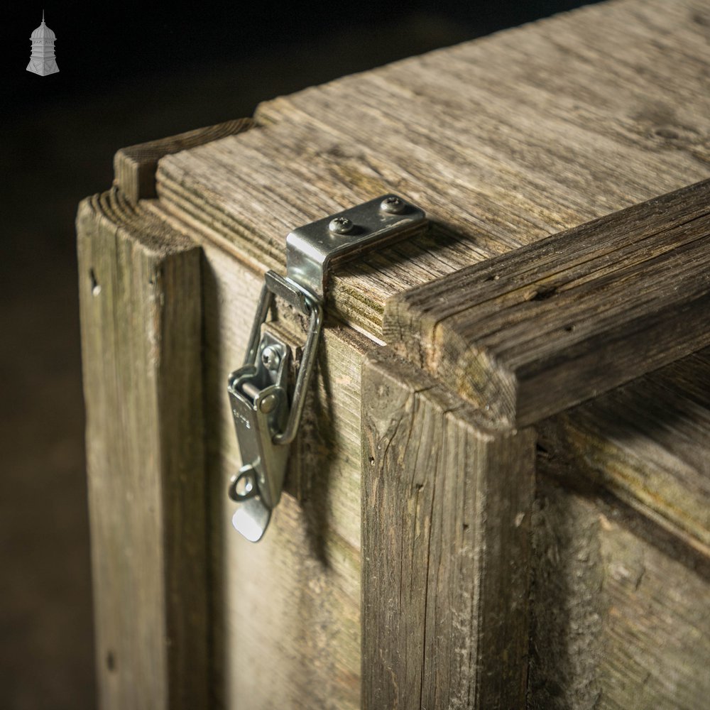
**From the camera, how far is the metal toggle latch? [centimetres] No need to be exact.**
47 cm

**How much greater is the camera distance to point (281, 366) than to point (579, 369)? [centimetres] No need to be exact.**
7 cm

**How far would I have to move to get from point (144, 405) to the metal toggle latch at (273, 353) in a straight line? [centimetres] No need to be exact.**
8 cm

**Looking at this photo, what's the depth of point (144, 405)? [centimetres] No need to be exact.**
53 cm

**What's the depth to point (133, 164)? [centimetres] No need to be exact.**
52 cm

